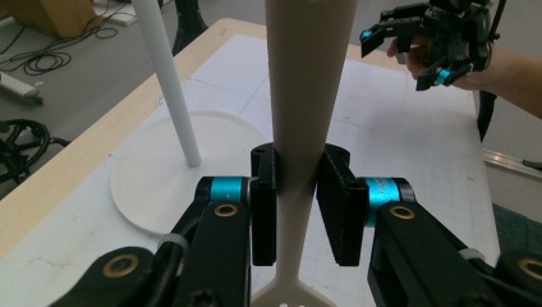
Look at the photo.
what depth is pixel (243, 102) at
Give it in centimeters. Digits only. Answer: 47.2
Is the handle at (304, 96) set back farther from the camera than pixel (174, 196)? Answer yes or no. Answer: no
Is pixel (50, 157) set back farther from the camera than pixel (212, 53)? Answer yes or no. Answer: yes
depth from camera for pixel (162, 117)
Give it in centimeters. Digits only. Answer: 43.8
